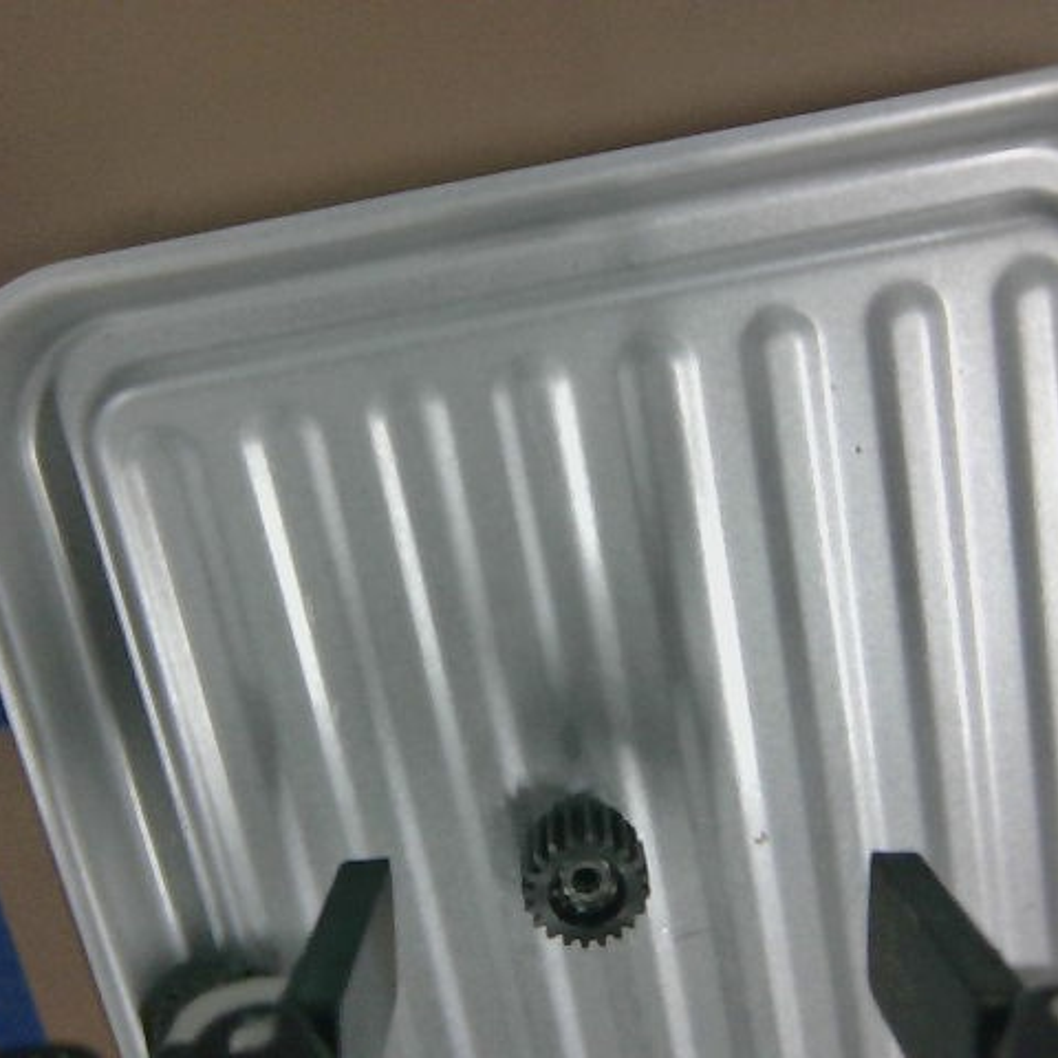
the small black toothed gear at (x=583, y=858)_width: 23 millimeters
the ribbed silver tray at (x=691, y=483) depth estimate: 168 millimeters
